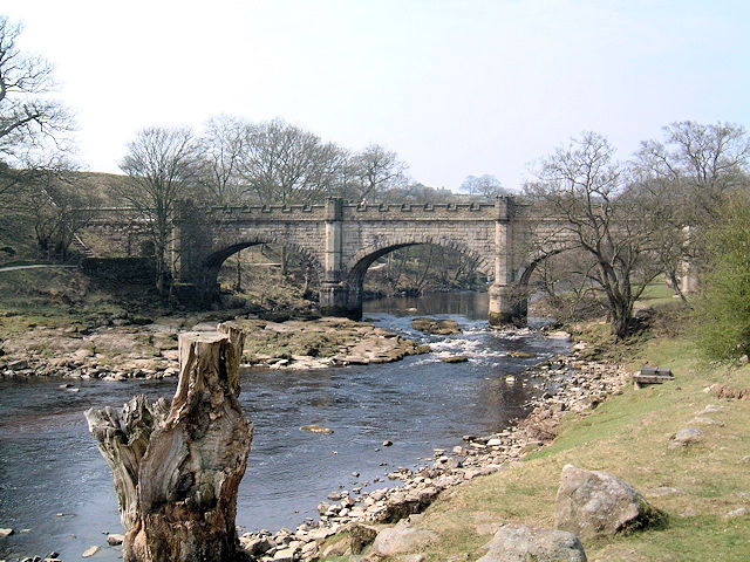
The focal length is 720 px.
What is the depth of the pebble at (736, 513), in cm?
858.6
